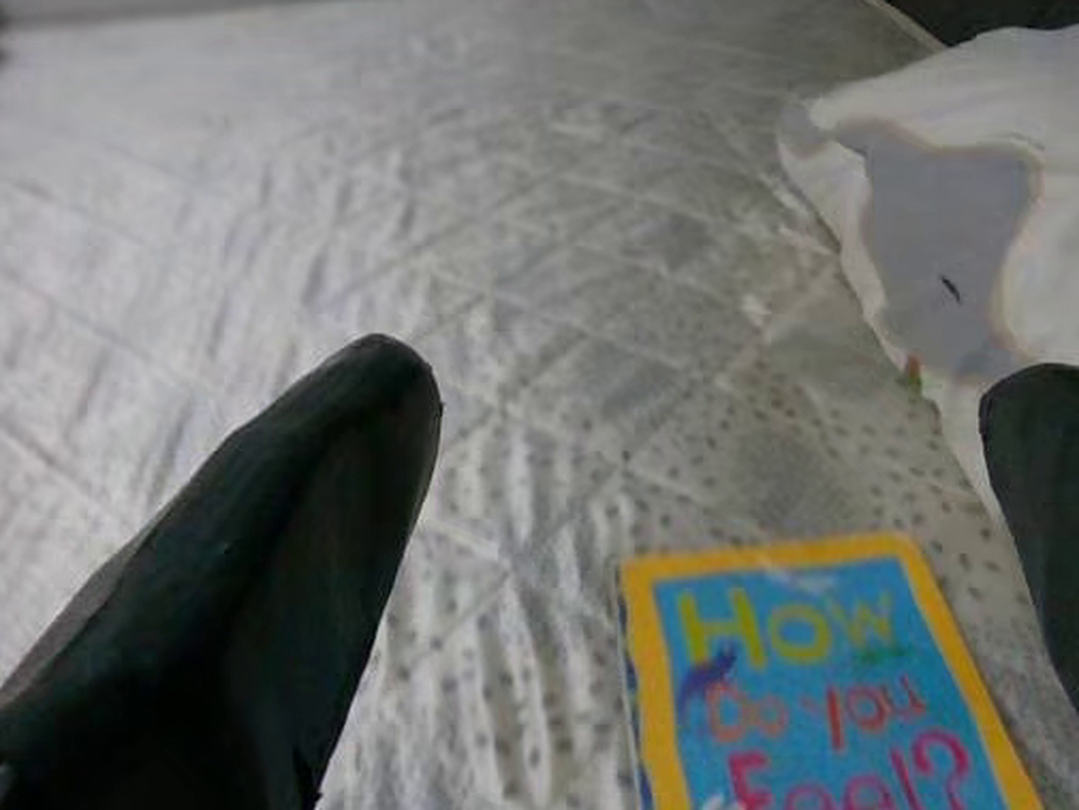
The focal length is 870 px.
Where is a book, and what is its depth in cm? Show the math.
Location: (812, 712)
Edges: (631, 728), (988, 694)
Size in pixels = √((988 - 631)² + (728 - 694)²) = 359 px
Real size ≈ 16.8 cm
Depth = focal length × real size / size in pixels = 870 × 16.8 / 359 = 40.7 cm
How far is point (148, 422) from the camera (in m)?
0.58
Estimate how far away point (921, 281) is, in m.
0.54
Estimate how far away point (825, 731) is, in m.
0.39
